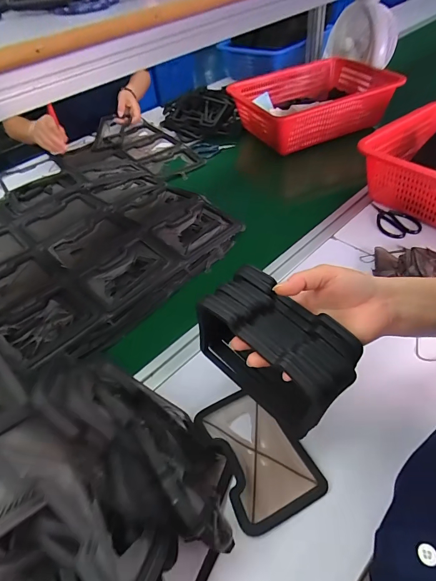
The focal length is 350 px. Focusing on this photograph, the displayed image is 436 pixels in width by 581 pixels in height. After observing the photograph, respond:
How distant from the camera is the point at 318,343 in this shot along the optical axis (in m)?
0.310

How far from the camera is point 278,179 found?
36.52 inches

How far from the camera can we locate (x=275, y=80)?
957 millimetres

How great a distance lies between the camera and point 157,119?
3.528ft

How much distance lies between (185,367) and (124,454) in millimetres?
205

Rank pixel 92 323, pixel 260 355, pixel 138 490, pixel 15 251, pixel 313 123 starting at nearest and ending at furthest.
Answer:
pixel 138 490 < pixel 260 355 < pixel 92 323 < pixel 15 251 < pixel 313 123

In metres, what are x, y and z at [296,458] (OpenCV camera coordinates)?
(0.090, 0.192, 0.398)

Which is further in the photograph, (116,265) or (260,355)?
(116,265)

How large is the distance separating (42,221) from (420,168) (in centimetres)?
71.6

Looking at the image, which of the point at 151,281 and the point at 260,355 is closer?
the point at 260,355

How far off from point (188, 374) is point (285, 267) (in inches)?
10.31

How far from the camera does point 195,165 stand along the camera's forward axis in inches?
35.79

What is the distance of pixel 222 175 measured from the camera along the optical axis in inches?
36.01

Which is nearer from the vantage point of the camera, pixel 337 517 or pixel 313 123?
pixel 337 517

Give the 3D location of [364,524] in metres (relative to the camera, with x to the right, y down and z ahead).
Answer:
(0.150, 0.240, 0.357)

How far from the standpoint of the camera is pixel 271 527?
357mm

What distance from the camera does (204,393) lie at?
0.466 metres

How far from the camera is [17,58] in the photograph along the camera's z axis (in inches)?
12.70

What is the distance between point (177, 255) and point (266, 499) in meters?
0.400

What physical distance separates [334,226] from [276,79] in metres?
0.540

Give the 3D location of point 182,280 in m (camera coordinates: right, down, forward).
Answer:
(-0.063, -0.018, 0.613)

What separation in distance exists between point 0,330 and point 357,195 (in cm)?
71.0

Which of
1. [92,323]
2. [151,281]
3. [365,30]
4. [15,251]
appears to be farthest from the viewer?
[365,30]
